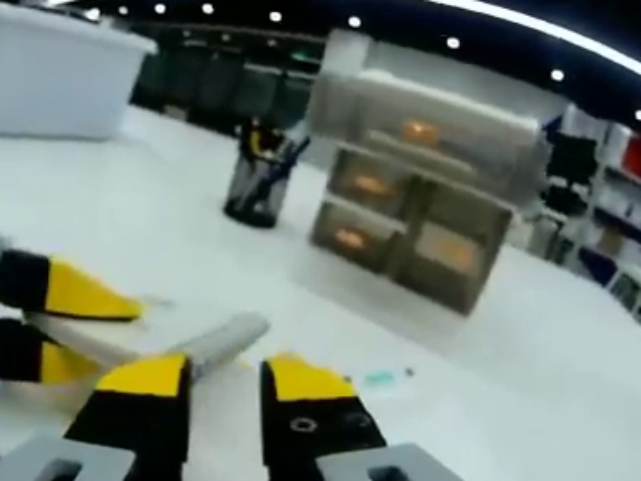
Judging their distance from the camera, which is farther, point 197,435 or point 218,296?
point 218,296

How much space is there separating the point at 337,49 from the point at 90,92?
520.1cm

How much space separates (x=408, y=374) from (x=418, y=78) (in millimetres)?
5458

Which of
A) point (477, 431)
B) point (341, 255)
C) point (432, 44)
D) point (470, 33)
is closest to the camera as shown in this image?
point (477, 431)

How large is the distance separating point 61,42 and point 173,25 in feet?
18.426

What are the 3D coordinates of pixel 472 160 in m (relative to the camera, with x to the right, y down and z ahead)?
(0.129, -0.060, 0.281)

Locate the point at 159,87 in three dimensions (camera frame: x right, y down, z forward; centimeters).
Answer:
(-252.5, -245.4, 510.0)

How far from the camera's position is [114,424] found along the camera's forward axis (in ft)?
0.195

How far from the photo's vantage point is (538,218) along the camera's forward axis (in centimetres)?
274.1

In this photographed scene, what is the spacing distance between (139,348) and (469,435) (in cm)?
20.0

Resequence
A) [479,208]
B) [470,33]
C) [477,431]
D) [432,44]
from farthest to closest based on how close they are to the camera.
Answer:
[432,44]
[470,33]
[479,208]
[477,431]

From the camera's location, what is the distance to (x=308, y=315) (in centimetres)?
31.5

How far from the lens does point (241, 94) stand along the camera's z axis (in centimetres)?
520.6

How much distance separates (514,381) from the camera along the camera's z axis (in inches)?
11.79

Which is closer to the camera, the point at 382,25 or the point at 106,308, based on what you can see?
the point at 106,308

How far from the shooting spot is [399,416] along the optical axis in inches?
7.92

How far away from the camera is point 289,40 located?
4.952m

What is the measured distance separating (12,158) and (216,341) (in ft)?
1.644

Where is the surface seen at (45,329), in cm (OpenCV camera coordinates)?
(-10.9, 4.2, 11.7)

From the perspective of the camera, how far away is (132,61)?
62.2cm

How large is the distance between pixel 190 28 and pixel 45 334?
6100 mm

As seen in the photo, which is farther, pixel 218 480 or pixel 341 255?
pixel 341 255

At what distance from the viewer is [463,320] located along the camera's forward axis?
1.321ft
